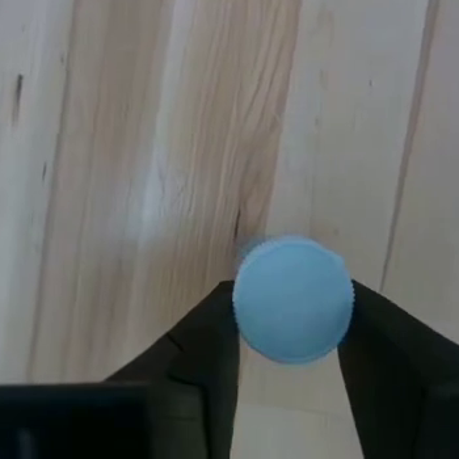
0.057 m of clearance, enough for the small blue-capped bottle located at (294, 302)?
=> Yes.
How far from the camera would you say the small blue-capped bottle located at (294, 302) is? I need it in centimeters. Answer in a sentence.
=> The estimated depth of the small blue-capped bottle located at (294, 302) from the camera is 8.6 cm.
